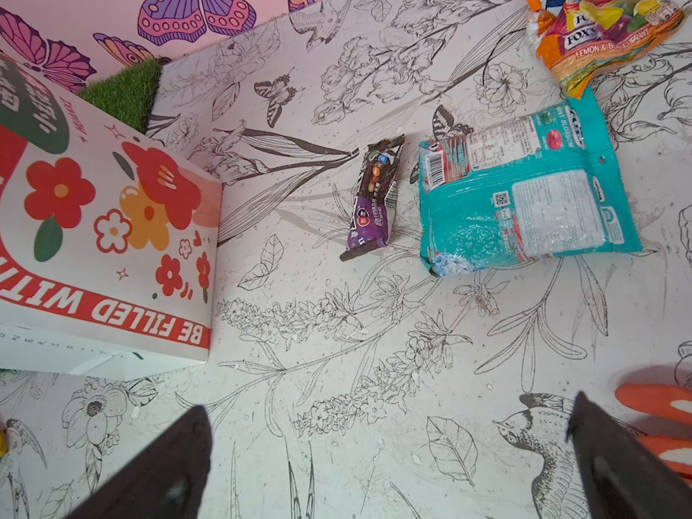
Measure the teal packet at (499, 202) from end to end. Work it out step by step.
True size ≈ 16.7 cm
Endpoints: (422, 225), (619, 169)
Apparent size = sqrt((619 - 422)^2 + (225 - 169)^2) = 205 px
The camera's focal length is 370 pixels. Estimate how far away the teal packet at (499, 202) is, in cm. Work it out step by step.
Distance = focal length * true size / apparent size = 370 * 16.7 / 205 = 30.1 cm
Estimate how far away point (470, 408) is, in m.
0.281
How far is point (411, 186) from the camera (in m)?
0.377
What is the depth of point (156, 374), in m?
0.396
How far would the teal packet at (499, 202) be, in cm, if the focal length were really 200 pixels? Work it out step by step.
Distance = focal length * true size / apparent size = 200 * 16.7 / 205 = 16.3 cm
